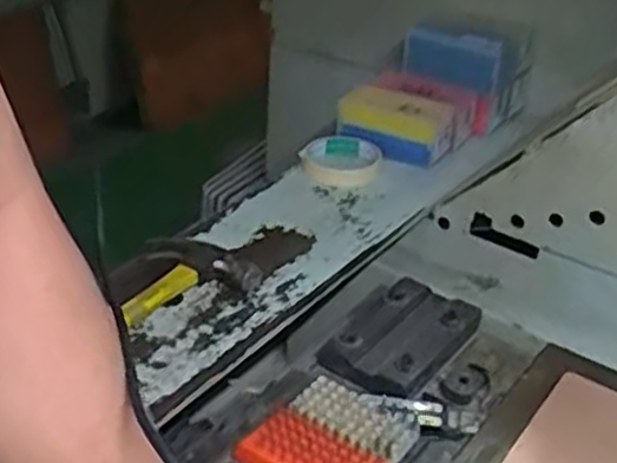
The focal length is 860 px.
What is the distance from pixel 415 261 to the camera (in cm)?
95.9

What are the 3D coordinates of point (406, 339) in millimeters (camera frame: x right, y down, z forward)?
(92, 101, 810)

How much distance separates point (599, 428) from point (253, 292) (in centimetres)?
44.7

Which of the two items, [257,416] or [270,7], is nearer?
[257,416]

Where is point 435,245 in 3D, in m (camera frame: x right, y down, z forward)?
(0.140, 0.015, 0.955)

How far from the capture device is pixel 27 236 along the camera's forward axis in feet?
1.209

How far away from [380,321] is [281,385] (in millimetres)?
147

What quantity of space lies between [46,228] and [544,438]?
2.769 feet

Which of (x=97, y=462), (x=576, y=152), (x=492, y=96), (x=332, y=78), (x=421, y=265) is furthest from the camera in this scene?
(x=332, y=78)

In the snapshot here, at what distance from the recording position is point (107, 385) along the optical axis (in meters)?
0.378

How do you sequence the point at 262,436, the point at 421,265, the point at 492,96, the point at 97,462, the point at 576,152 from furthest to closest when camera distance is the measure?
the point at 492,96
the point at 421,265
the point at 576,152
the point at 262,436
the point at 97,462

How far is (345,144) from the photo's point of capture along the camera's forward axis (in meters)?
1.025

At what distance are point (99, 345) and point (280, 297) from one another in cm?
38.9

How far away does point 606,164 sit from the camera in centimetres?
77.8

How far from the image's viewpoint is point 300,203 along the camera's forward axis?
91.5cm

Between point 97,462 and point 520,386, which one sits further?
point 520,386

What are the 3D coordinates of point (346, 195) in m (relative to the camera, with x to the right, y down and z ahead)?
(0.041, -0.039, 0.940)

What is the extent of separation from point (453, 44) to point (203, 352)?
0.582 metres

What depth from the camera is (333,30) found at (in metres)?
1.298

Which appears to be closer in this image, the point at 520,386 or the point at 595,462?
the point at 520,386

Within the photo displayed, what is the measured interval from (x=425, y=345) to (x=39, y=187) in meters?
0.488

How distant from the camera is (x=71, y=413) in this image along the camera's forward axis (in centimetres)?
36.4

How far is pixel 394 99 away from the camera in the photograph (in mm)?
1021
